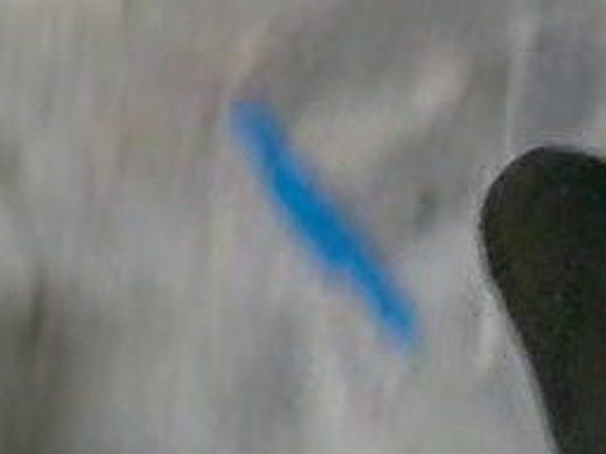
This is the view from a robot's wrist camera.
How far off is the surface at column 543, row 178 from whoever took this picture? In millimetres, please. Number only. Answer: 103
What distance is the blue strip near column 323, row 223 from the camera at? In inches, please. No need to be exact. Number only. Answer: 31
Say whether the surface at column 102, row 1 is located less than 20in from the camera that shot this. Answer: nope
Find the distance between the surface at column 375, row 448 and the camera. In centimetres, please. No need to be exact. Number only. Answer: 76
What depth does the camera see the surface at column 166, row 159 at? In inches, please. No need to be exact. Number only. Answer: 30
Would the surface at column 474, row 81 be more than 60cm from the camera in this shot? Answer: yep
